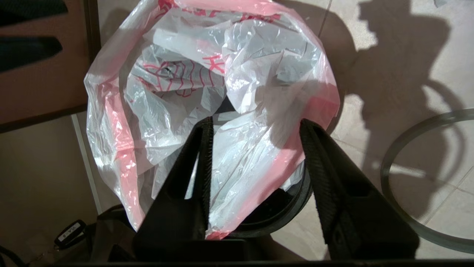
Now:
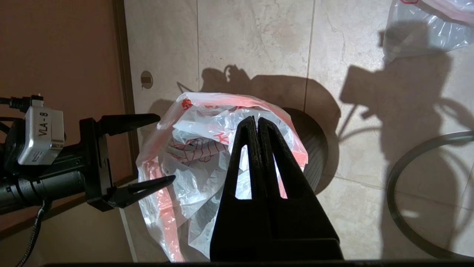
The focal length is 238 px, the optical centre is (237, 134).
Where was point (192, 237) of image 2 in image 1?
[156, 188]
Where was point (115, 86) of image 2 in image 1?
out of view
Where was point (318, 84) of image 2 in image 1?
[339, 21]
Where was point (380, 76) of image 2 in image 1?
[421, 23]
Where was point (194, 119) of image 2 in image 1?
[177, 29]
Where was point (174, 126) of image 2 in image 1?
[146, 36]
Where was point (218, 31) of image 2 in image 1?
out of view
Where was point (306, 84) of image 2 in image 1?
[324, 19]
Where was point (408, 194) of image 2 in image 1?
[404, 167]
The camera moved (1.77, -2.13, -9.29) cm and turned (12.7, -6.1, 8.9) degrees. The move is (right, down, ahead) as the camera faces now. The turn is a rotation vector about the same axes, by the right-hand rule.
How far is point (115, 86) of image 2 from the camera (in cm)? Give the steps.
In image 1: out of view, so can't triangulate
Depth ≈ 78.9 cm
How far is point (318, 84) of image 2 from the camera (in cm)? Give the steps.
In image 1: (339, 21)
Lens distortion: small
Corrected for the turn = (339, 21) rotated by (-12.7, 6.1, -8.9) degrees = (346, 61)
Disparity in x = 346 - 318 = 28 px
Pixels from centre = 346 - 237 = 109 px
Depth = (focal length * move right - pixels from centre * move ahead) / disparity = (238 * 1.77 - 109 * (-9.29)) / 28 = (421.26 - (-1012.61)) / 28 = 1433.87 / 28 = 51.2 cm
